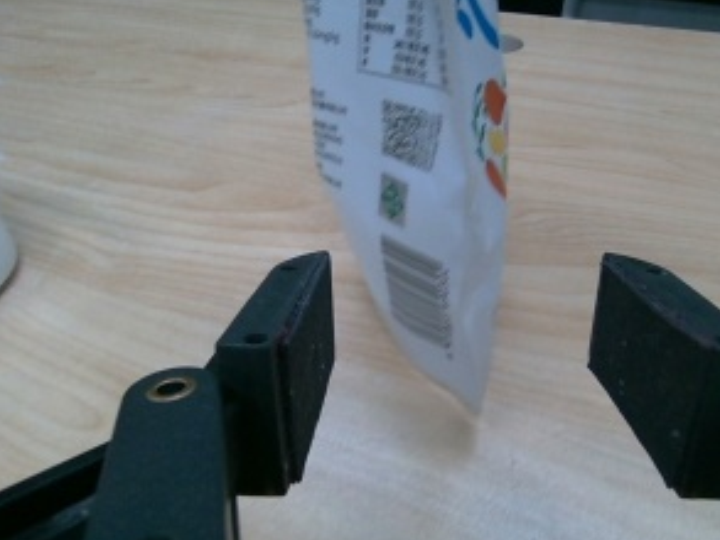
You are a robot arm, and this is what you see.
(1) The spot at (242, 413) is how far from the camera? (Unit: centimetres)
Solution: Relative to the camera, the spot at (242, 413) sits at a depth of 7.4 cm.
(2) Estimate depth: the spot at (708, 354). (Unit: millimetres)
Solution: The camera sees the spot at (708, 354) at a depth of 65 mm.
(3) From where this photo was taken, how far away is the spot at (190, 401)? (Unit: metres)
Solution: From the lens, the spot at (190, 401) is about 0.068 m away.
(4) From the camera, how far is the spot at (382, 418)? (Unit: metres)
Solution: The range from the camera to the spot at (382, 418) is 0.162 m.
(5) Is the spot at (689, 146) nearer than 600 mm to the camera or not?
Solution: Yes.
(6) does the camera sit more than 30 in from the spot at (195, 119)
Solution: No.
